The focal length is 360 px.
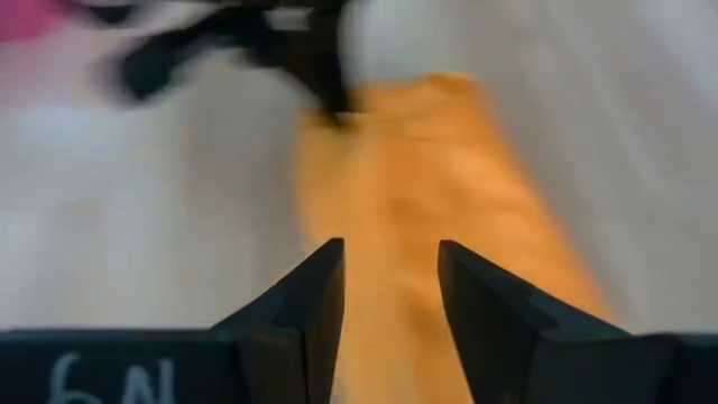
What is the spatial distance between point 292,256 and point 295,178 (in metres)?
0.050

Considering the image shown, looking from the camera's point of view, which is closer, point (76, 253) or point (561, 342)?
point (561, 342)

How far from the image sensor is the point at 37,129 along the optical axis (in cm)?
26.9

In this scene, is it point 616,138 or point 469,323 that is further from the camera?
point 616,138

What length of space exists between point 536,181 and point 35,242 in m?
0.313

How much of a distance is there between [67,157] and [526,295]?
305mm

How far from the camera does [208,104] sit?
26.3 centimetres

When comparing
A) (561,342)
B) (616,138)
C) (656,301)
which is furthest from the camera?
(616,138)

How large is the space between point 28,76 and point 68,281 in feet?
0.636

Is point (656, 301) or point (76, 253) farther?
point (76, 253)

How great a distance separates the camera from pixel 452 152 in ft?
0.737

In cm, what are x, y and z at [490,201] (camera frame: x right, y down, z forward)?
(7.7, -0.1, 20.8)

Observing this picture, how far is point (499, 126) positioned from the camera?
0.760 feet

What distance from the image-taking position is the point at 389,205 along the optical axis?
21.5cm

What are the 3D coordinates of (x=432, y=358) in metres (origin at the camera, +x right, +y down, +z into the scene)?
(0.038, 0.077, 0.179)

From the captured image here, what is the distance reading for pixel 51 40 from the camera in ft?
1.017

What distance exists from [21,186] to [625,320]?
1.235 ft

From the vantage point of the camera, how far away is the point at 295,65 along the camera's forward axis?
8.73 inches

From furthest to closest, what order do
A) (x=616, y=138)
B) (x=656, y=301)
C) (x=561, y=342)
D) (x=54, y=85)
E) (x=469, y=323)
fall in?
(x=54, y=85) → (x=616, y=138) → (x=656, y=301) → (x=469, y=323) → (x=561, y=342)

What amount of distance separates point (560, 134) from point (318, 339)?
21.6 centimetres

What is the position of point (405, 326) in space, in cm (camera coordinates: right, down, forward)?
(2.5, 6.3, 18.7)

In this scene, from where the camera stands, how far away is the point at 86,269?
218mm

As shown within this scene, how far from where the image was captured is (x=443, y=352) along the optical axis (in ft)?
0.588
